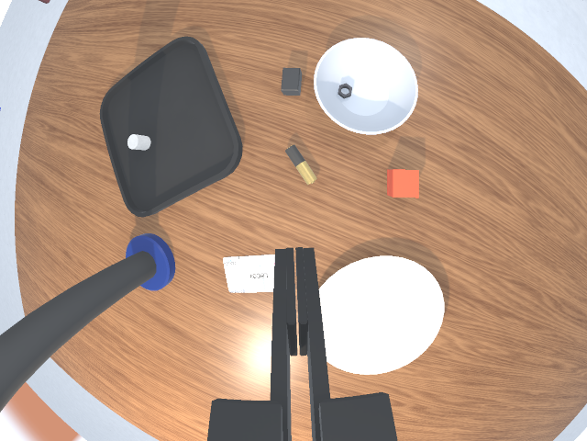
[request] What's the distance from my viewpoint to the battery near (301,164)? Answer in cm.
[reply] 30.9 centimetres.
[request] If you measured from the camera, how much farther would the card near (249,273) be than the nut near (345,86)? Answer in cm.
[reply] 6.8 centimetres.
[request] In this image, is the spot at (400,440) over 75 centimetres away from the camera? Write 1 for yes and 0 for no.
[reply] 0
